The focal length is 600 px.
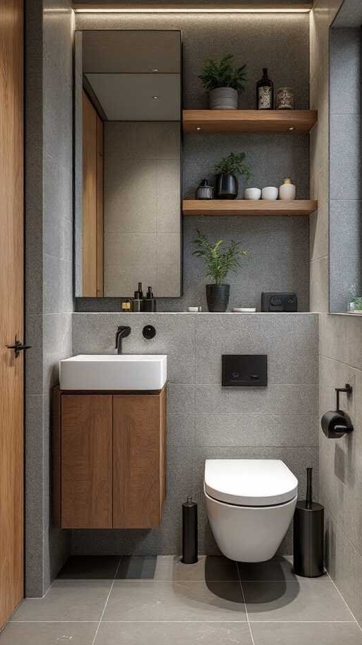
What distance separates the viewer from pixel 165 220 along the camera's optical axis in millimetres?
2994

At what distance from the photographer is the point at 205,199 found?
2932mm

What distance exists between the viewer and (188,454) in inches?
111

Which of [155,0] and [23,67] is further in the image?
[155,0]

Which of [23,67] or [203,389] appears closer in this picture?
[23,67]

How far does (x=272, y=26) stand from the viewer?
9.96 ft

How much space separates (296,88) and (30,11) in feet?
4.53

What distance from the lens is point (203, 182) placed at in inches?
117

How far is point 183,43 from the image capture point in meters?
3.06

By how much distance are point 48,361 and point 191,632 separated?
45.1 inches

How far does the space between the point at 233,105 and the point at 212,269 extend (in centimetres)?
80

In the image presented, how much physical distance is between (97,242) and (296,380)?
1.19 m

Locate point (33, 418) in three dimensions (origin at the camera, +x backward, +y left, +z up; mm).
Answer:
(-2373, 585, -380)

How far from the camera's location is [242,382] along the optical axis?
280cm

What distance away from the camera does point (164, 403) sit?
2696mm

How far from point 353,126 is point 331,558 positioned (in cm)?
185

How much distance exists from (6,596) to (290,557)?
129cm

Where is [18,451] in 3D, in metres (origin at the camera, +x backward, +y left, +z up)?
(-2.29, 0.62, -0.49)

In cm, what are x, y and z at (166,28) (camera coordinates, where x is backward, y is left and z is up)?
(-305, 7, 151)

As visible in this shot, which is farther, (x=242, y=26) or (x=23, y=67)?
(x=242, y=26)

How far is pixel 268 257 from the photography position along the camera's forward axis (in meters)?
3.07
